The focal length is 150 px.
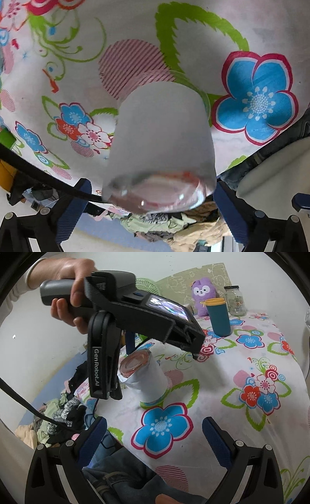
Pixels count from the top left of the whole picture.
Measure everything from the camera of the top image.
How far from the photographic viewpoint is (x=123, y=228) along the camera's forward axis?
1192 millimetres

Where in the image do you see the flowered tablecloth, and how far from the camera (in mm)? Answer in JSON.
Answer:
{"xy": [198, 29], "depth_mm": 79}

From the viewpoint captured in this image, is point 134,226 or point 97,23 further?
point 134,226

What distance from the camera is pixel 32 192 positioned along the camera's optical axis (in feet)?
2.148

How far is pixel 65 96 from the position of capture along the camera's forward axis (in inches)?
5.20

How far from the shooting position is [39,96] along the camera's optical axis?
0.137 m

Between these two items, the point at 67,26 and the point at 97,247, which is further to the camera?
the point at 97,247

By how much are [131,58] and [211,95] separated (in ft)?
0.218

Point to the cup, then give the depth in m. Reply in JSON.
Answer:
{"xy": [162, 138], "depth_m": 0.070}

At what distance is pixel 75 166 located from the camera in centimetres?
23.4

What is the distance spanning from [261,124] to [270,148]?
0.225 metres

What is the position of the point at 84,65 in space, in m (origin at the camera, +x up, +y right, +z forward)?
(0.052, -0.058, 0.108)

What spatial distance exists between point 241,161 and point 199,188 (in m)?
0.115

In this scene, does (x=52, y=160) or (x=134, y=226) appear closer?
(x=52, y=160)

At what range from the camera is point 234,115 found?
115 mm

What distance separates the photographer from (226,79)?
97 millimetres

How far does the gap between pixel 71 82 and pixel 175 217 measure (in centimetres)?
117.7

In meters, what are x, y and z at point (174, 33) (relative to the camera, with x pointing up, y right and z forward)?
(0.061, 0.013, 0.083)

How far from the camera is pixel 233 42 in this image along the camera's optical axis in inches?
3.06
